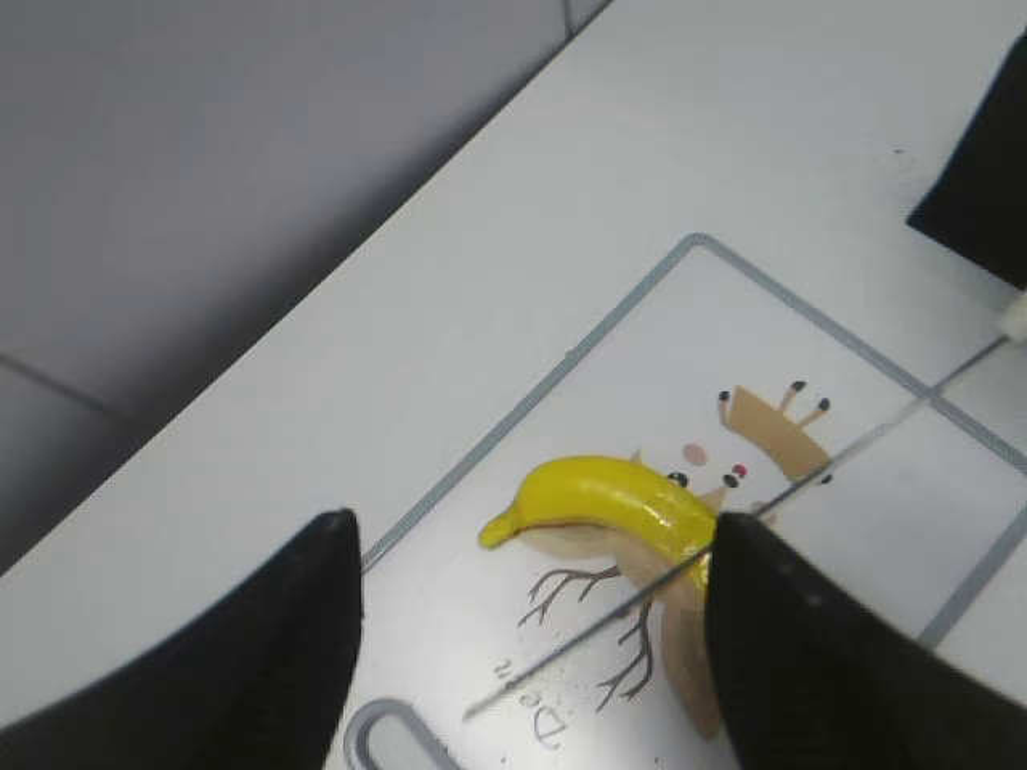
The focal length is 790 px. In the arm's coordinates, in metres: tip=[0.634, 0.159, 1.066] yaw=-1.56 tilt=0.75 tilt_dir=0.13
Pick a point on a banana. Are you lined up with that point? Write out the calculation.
Banana: pixel (615, 493)
Where the gripper would land if it went straight down: (589, 651)
Gap right in the picture: about 0.015 m
Gap up in the picture: about 0.069 m
Picture right, in the arm's axes = (cos(yaw), sin(yaw)) = (cos(-1.56), sin(-1.56)) = (0.011, -1.000)
Picture up, in the arm's axes = (-sin(yaw), cos(yaw)) = (1.000, 0.011)
Move = gap right * picture right + gap up * picture up = 0.015 * (0.011, -1.000) + 0.069 * (1.000, 0.011) = (0.069, -0.014) m
Target = tip + move = (0.634, 0.159) + (0.069, -0.014) = (0.703, 0.145) m
Length of the move = sqrt(0.069^2 + (-0.014)^2) = 0.070 m
Lined up (within 0.02 m)? 0.070 >= 0.02, so no
